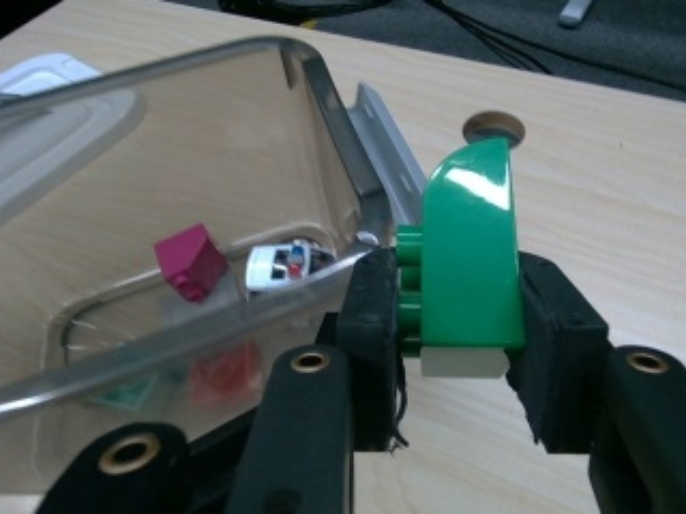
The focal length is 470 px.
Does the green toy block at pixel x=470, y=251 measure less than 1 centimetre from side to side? No
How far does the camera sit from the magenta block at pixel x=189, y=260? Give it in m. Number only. 0.279
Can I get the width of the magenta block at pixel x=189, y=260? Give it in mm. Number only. 35
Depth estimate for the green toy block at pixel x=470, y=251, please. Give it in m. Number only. 0.093
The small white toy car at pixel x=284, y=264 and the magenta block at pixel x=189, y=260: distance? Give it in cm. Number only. 6.4
